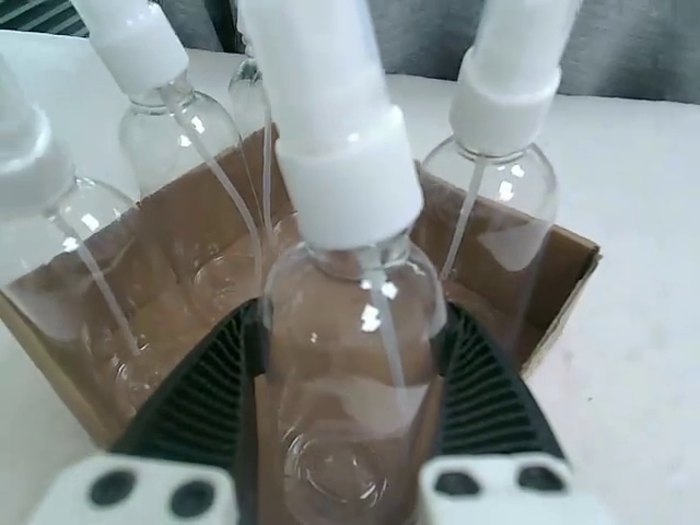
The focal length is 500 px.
- In this picture, how far from the camera is the capped bottle located at <356, 317>?
- approximately 11cm
